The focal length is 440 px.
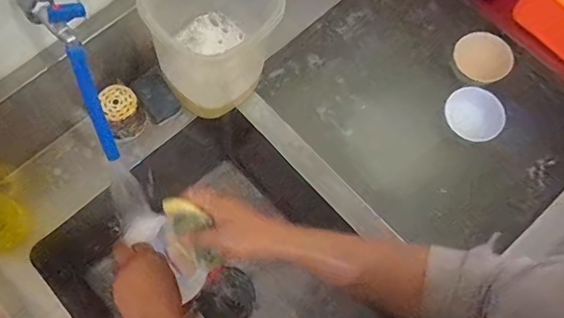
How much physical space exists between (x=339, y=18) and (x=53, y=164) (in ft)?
1.726

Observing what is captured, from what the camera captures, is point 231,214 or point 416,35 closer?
point 231,214

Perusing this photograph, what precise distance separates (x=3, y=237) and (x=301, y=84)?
0.534 m

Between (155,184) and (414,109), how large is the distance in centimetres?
45.0

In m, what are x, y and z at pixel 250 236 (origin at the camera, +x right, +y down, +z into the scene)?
(-0.039, 0.091, 0.504)

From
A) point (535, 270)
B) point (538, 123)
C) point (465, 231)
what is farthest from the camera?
point (538, 123)

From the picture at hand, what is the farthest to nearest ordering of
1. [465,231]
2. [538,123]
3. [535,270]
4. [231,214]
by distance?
[538,123]
[465,231]
[231,214]
[535,270]

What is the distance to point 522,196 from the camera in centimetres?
72.6

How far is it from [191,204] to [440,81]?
19.87 inches

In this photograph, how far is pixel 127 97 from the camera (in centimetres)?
62.7

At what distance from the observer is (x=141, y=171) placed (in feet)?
2.054

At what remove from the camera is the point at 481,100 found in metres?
0.773

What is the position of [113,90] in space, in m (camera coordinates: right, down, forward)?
(-0.250, -0.101, 0.623)

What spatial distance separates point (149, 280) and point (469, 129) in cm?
55.5

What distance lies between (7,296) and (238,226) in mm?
350

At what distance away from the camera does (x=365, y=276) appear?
493 mm

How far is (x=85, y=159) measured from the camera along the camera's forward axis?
0.635 meters

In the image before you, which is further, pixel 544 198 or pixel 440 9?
pixel 440 9

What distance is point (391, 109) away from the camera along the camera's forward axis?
2.576 feet

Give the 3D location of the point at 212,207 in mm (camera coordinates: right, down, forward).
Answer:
(-84, 58, 504)

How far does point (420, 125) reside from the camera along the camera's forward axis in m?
0.779

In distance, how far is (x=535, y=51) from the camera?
79.9 cm

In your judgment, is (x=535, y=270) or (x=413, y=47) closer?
(x=535, y=270)
